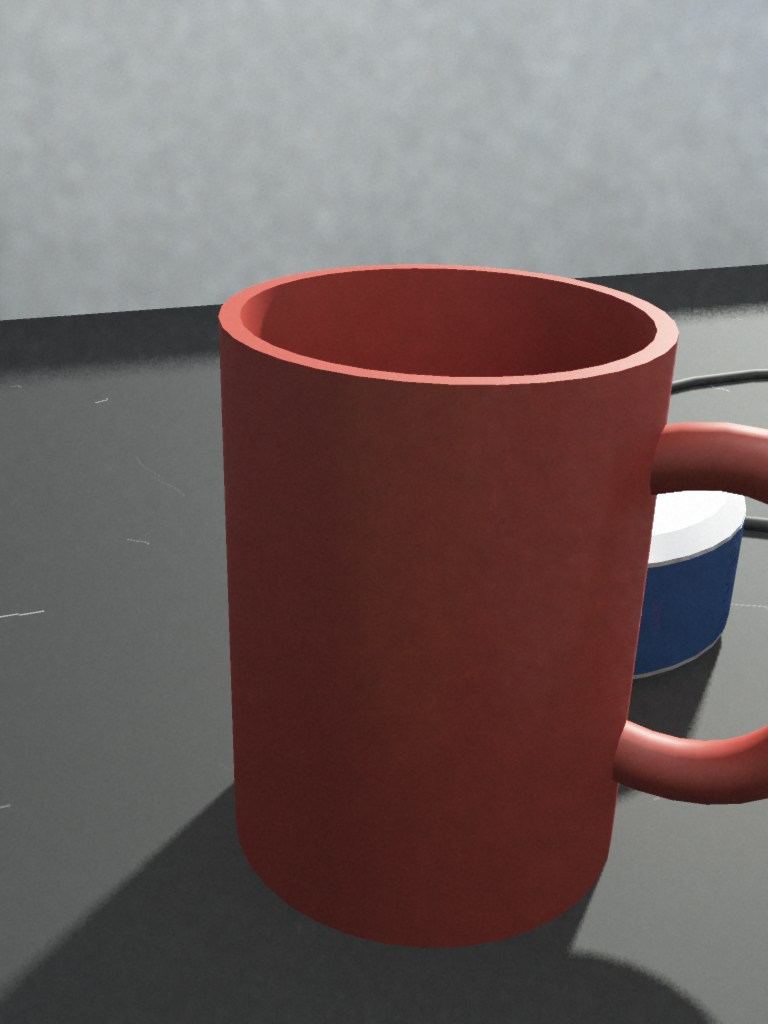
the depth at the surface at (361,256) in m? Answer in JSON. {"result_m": 0.548}
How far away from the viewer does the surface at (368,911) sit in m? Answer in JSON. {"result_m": 0.177}
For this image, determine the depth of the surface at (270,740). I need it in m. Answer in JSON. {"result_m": 0.176}
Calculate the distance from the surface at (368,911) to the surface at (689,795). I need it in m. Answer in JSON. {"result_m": 0.053}
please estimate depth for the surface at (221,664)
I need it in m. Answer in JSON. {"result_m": 0.250}
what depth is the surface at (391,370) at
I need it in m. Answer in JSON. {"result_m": 0.205}
